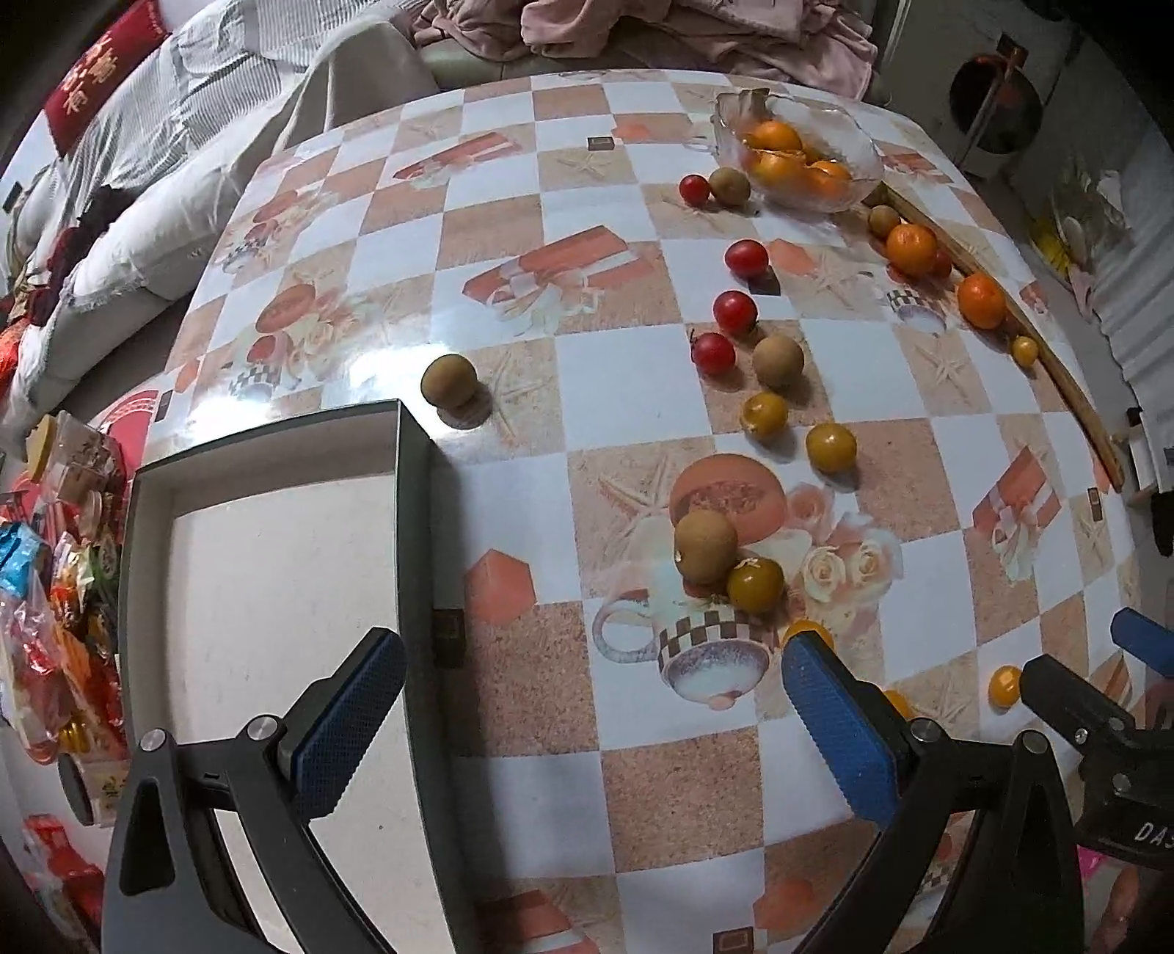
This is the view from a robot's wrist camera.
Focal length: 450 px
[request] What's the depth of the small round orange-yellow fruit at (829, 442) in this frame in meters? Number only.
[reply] 0.179
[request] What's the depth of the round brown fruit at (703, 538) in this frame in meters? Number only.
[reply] 0.165
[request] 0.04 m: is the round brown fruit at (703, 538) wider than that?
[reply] no
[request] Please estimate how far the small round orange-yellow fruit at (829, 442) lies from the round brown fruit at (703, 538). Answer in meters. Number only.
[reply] 0.076
